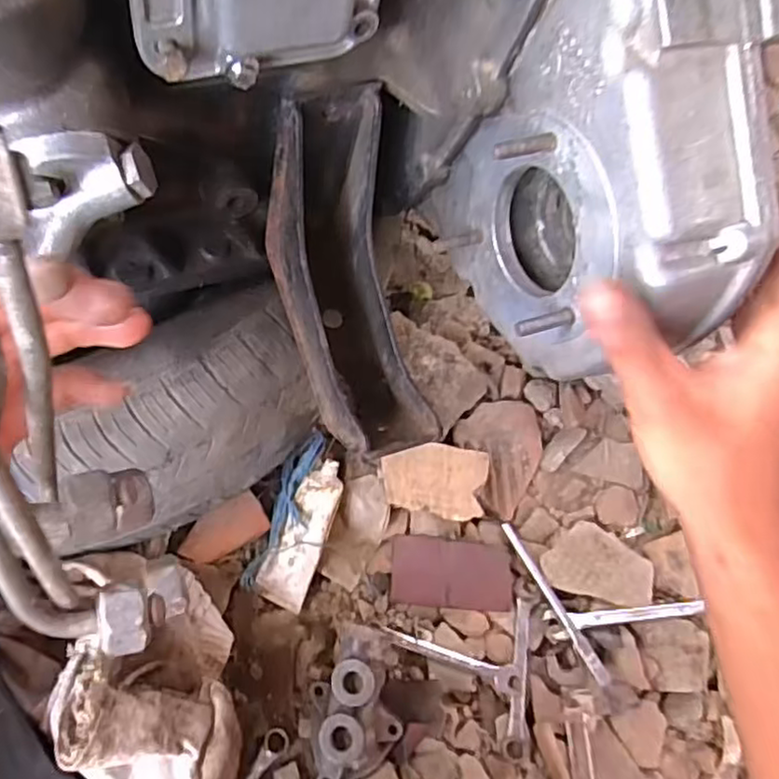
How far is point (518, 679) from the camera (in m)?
0.530
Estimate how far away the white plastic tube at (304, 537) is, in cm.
56.0
